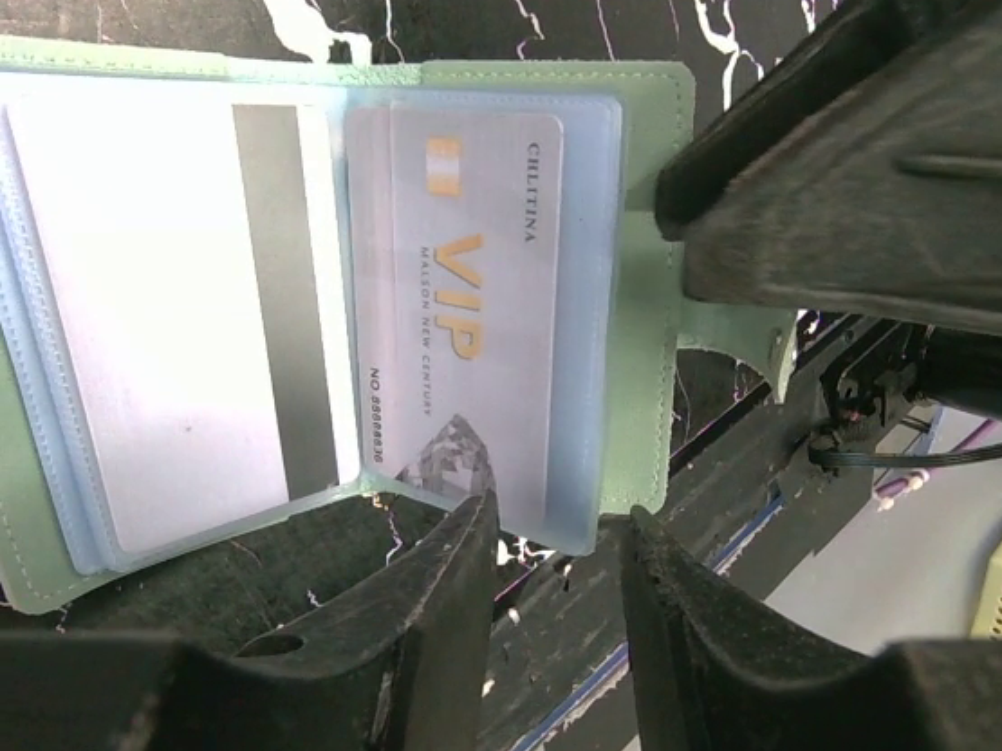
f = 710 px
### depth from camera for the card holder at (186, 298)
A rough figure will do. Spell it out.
fourteen centimetres

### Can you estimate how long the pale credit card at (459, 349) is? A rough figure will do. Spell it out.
eight centimetres

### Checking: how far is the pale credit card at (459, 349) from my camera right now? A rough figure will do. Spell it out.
fifteen centimetres

